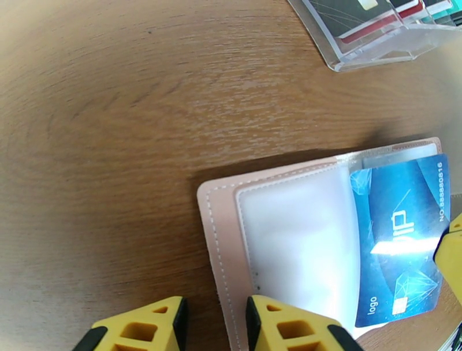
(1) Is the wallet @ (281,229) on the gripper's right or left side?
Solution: right
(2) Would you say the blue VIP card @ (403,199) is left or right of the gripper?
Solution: Right, that's it.
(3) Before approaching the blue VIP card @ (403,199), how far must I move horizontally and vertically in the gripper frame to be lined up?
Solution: Shift 78 mm right and 39 mm up.
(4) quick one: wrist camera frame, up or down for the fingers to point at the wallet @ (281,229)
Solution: Up, as the camera sees it.
